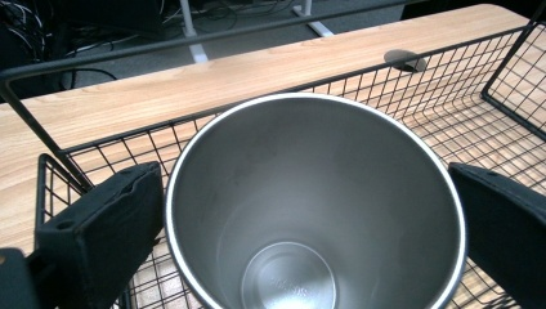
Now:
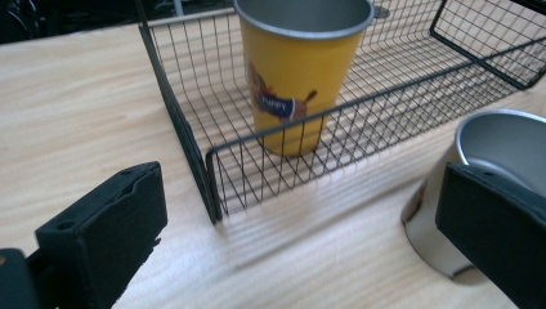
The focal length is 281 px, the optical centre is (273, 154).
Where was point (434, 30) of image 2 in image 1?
[488, 92]
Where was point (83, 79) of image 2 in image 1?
[11, 176]
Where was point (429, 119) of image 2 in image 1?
hidden
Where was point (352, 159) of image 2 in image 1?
out of view
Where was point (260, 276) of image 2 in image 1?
out of view
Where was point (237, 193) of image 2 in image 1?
out of view
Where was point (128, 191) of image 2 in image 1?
on the gripper
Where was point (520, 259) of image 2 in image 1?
on the gripper
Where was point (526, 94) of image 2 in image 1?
out of view
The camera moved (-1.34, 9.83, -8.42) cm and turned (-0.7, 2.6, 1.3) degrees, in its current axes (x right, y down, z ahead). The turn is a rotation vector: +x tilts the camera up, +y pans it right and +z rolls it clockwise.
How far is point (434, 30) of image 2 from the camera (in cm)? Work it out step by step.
Same point in image 1: (488, 92)
Lens distortion: small
With the camera's turn undone = (488, 92) rotated by (0.7, -2.6, -1.3) degrees = (468, 86)
Disparity in y = 86 − 30 = 56 px
Pixels from centre = 86 − 154 = -68 px
Depth = (focal length × move down − pixels from centre × move ahead) / disparity = (281 × 9.83 − (-68) × (-8.42)) / 56 = (2762.23 − 572.56) / 56 = 2189.67 / 56 = 39.1 cm
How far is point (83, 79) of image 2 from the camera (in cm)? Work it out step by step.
Same point in image 1: (11, 176)
Lens distortion: small
With the camera's turn undone = (11, 176) rotated by (0.7, -2.6, -1.3) degrees = (-13, 180)
Disparity in y = 180 − 79 = 101 px
Pixels from centre = 180 − 154 = 26 px
Depth = (focal length × move down − pixels from centre × move ahead) / disparity = (281 × 9.83 − 26 × (-8.42)) / 101 = (2762.23 − (-218.92)) / 101 = 2981.15 / 101 = 29.5 cm
